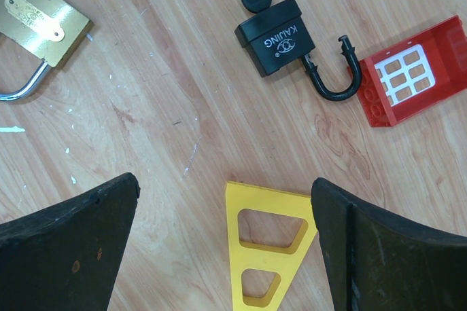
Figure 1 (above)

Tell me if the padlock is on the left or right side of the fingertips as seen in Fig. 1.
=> left
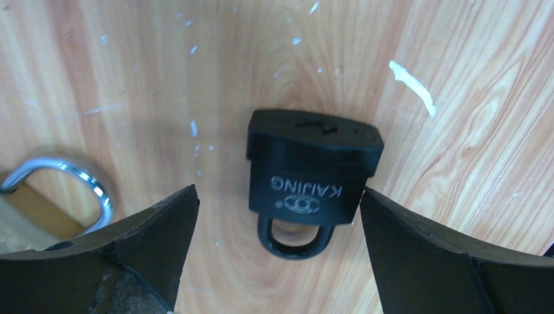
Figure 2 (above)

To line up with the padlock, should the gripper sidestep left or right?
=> left
